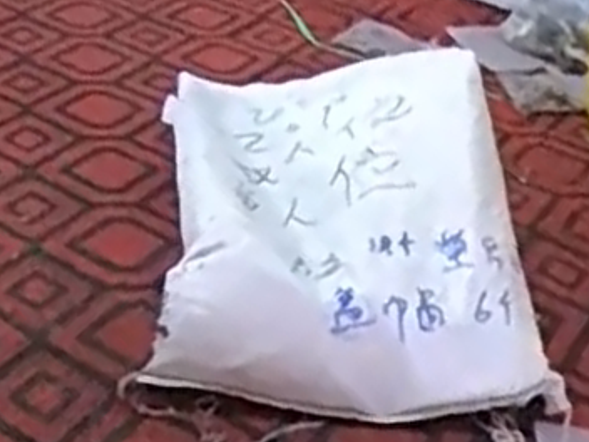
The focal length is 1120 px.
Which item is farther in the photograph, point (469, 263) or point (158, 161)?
point (158, 161)

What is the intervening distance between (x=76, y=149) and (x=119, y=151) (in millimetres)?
50

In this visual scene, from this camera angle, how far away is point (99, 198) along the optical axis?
3.950 feet

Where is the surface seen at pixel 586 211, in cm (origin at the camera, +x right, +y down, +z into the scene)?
(32.9, -1.2, 129.1)

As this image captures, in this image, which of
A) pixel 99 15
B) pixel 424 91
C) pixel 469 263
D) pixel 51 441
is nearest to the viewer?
pixel 51 441

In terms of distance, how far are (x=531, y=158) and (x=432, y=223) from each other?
0.414 m

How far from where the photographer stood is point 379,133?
112.3 cm

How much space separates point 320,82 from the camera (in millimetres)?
1296

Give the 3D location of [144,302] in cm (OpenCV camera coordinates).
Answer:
(-14.2, 7.7, 106.1)

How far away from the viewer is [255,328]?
3.100 ft

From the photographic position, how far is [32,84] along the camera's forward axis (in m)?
1.344

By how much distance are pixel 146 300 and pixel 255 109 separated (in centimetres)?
29.1

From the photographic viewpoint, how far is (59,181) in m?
1.215

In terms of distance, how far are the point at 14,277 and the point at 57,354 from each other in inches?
4.22

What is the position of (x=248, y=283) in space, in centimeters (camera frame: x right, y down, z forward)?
(-3.9, 5.3, 95.2)

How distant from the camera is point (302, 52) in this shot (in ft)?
5.046

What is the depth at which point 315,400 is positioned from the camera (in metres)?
0.949

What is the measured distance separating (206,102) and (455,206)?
33.3cm

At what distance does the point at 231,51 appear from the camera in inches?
60.03

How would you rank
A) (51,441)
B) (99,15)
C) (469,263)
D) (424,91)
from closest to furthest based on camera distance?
(51,441) < (469,263) < (424,91) < (99,15)

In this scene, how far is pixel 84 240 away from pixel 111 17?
50.0 centimetres

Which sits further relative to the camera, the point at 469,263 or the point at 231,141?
the point at 231,141
